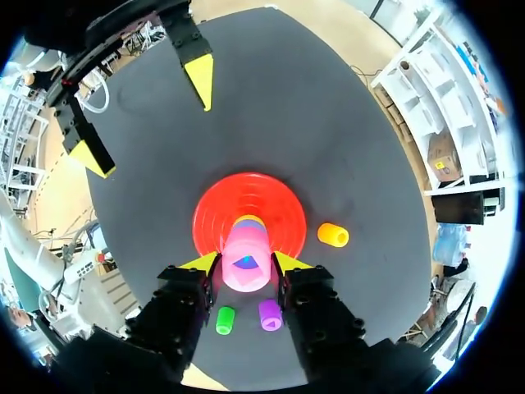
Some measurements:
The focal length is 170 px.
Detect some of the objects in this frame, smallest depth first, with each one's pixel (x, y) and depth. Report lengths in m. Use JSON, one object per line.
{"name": "orange plastic cup", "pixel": [335, 235], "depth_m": 0.212}
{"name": "purple plastic cup", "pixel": [270, 313], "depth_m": 0.217}
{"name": "green plastic cup", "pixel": [225, 314], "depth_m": 0.230}
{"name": "red plate", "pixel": [262, 196], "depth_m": 0.243}
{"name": "cardboard box", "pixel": [384, 98], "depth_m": 0.936}

